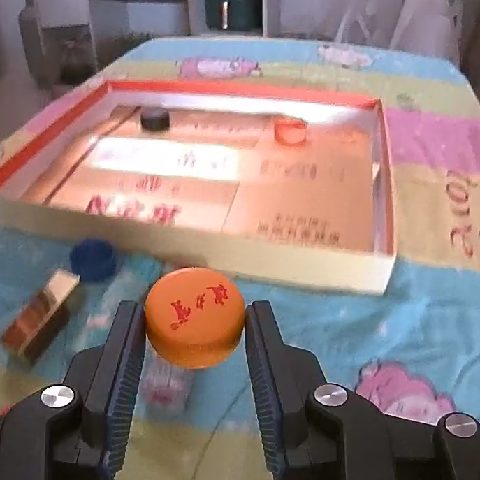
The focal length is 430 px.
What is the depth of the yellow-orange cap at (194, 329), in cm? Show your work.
True size ≈ 3.0 cm
Endpoints: (194, 267), (194, 368)
Size in pixels = 368 - 267 = 101 px
Depth = focal length * true size / size in pixels = 430 * 3.0 / 101 = 12.8 cm
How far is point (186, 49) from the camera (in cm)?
67.3
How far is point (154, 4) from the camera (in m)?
2.050
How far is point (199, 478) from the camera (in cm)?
16.2
